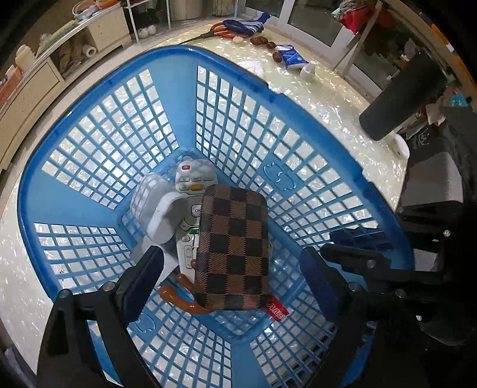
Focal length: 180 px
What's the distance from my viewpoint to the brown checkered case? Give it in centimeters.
Depth: 14.1 centimetres.

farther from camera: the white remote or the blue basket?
Farther: the white remote

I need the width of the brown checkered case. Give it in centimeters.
5.8 centimetres or so.

